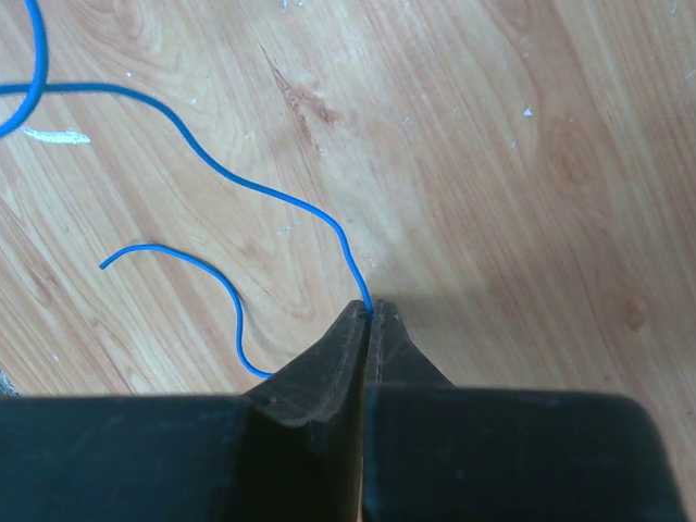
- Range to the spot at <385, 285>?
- 5.8 in
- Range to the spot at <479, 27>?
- 4.5 in
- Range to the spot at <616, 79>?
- 4.3 in
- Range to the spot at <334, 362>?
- 3.7 in
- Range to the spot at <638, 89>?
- 4.2 in
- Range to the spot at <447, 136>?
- 5.0 in
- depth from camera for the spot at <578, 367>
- 5.3 in
